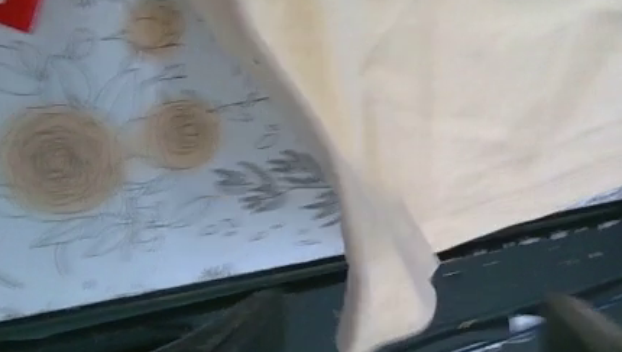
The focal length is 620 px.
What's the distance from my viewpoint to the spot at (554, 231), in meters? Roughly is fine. 0.36m from the camera.
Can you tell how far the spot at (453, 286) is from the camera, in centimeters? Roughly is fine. Roughly 33cm.
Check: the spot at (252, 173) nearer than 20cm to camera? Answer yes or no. No.
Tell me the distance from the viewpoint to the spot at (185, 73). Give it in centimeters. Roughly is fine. 24cm or so.
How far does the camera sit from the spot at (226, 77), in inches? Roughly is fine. Estimated at 10in.
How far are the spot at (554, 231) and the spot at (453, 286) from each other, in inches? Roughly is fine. roughly 3in
